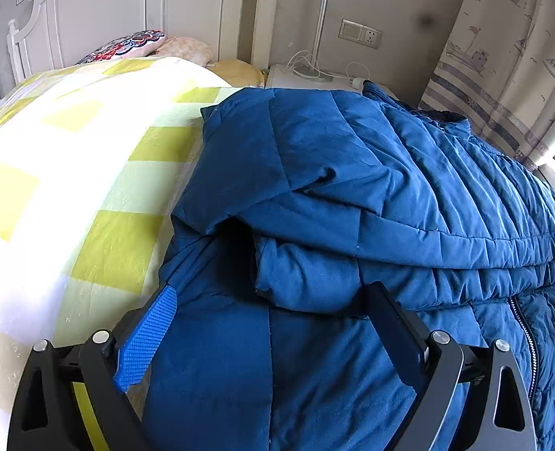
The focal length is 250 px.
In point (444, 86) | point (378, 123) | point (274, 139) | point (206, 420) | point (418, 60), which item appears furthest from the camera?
point (418, 60)

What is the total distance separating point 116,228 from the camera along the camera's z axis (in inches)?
5.57

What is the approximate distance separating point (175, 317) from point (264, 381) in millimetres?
52

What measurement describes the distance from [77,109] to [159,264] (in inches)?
7.49

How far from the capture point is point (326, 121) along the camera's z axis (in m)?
0.125

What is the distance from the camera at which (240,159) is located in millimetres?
117

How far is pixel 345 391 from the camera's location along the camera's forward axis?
0.287 feet

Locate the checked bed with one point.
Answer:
(49, 197)

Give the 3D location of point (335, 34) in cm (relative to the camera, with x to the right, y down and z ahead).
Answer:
(22.9, -73.4, 71.3)

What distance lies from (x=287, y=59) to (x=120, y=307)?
0.992 metres

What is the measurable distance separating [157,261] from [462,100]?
36.40 inches

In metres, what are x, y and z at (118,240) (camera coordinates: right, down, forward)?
(-0.104, 0.010, 0.136)

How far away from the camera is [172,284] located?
0.113 meters

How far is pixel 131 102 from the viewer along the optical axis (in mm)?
204

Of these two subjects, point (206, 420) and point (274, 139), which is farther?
point (274, 139)

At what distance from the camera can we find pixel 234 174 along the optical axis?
113 mm

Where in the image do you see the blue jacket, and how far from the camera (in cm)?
[348, 197], 9.9 cm

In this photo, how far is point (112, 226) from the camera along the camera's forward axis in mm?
142
